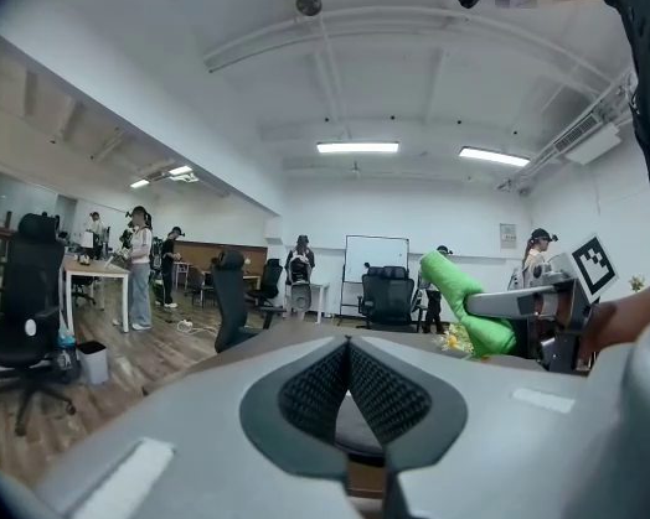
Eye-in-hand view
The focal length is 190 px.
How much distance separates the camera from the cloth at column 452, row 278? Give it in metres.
Depth: 0.19 meters.

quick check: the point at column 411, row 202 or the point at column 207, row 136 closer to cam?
Closer: the point at column 207, row 136

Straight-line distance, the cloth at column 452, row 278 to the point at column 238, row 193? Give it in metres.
About 3.27 meters apart.

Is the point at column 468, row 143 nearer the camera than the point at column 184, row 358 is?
no

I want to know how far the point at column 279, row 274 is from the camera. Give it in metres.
Depth: 3.90 meters.

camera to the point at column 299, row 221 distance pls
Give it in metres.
Roughly 4.02 meters from the viewpoint.

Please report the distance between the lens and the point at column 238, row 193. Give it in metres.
2.85 meters from the camera.

